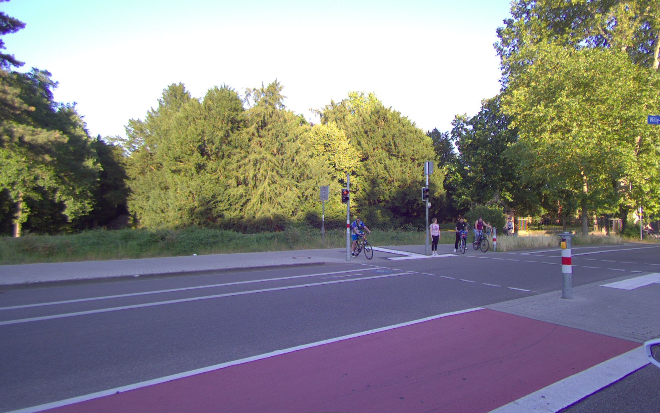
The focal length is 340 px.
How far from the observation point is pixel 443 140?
196ft

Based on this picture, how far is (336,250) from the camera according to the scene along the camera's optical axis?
16.6 meters

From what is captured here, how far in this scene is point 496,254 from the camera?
15128 mm

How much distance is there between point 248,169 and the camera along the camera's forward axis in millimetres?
34004

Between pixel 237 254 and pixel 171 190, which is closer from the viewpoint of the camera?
pixel 237 254

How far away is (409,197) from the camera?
38.9 m

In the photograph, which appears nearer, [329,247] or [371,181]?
[329,247]

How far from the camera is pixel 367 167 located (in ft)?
132

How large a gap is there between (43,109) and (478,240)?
134ft

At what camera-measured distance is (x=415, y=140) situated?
133 feet

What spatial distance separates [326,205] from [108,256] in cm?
2227

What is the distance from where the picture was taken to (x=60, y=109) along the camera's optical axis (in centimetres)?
3556

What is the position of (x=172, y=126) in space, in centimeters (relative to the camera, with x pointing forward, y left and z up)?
(3586, 1692, 844)

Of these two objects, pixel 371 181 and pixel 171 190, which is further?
pixel 371 181

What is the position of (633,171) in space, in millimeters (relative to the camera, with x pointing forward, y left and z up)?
(24524, -21814, 2631)

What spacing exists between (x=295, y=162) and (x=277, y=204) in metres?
4.86

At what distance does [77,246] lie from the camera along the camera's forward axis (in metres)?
13.2

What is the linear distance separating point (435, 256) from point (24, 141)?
117ft

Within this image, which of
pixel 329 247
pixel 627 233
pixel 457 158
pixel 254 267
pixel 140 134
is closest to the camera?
pixel 254 267

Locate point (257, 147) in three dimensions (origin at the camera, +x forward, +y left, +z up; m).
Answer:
(34.90, 7.75, 6.07)

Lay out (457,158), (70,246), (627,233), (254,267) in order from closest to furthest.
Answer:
1. (254,267)
2. (70,246)
3. (627,233)
4. (457,158)

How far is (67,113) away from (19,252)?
30923 millimetres

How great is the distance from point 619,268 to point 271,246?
1371 cm
